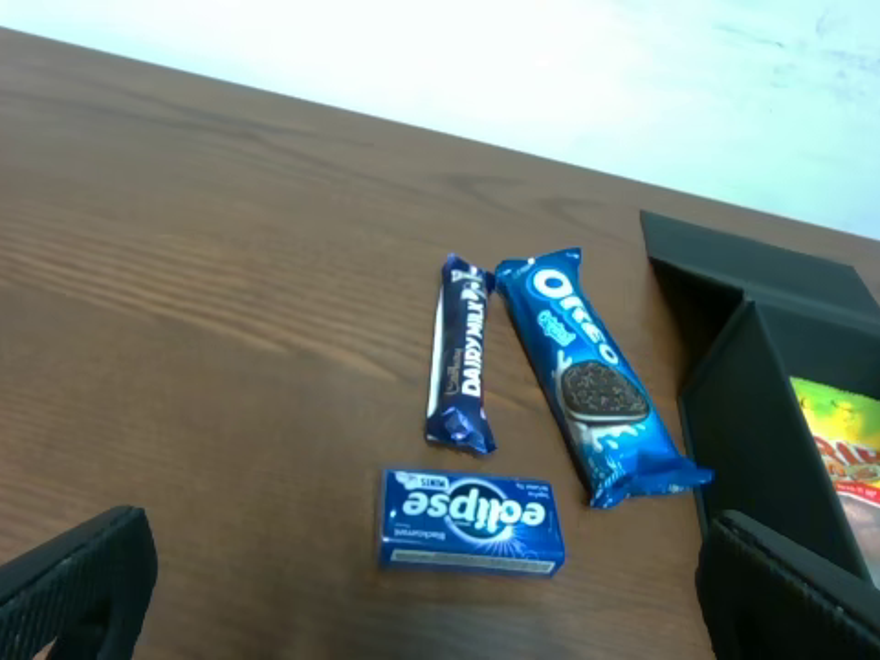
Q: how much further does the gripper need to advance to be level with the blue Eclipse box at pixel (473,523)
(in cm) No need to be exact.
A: 11 centimetres.
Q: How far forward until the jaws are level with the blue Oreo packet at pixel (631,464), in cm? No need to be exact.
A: 15 centimetres.
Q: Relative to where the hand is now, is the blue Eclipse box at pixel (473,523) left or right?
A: Right.
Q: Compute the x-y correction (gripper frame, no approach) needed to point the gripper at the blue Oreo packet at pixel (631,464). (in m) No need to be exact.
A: 0.10 metres right and 0.10 metres down.
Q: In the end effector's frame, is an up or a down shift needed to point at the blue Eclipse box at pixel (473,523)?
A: Down.
